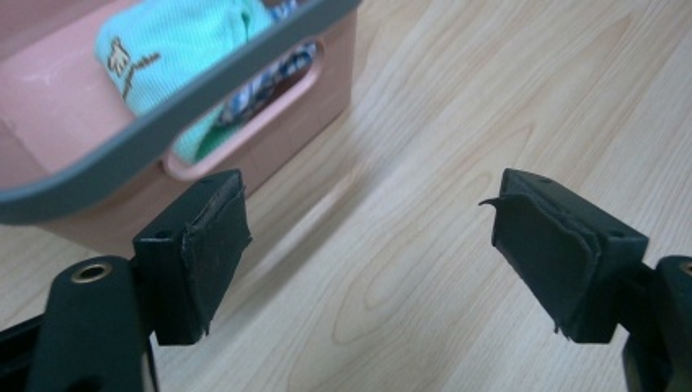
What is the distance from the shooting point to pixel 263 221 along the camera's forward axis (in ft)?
0.637

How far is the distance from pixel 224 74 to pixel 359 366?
134mm

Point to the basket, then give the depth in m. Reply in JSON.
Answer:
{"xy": [162, 123], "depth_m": 0.117}

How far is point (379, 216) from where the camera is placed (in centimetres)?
19.4

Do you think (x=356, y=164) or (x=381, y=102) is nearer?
(x=356, y=164)

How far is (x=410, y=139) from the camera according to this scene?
21.8cm

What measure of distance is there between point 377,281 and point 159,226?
0.122m

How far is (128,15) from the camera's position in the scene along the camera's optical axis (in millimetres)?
221

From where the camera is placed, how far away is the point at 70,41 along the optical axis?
0.271 m

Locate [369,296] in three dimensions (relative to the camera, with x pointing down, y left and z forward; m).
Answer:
(0.049, -0.011, 0.173)

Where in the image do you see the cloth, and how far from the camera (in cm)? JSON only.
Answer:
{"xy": [172, 41], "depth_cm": 21.3}

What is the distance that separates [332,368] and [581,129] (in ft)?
0.664

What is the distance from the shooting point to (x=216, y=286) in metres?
0.085

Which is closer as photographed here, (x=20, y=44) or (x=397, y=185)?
(x=397, y=185)

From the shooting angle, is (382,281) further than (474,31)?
No

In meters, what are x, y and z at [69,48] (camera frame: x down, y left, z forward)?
(-0.113, 0.211, 0.268)

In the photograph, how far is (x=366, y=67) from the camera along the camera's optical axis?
9.85 inches

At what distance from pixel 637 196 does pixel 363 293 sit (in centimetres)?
16.2

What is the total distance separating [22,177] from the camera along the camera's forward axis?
0.632ft
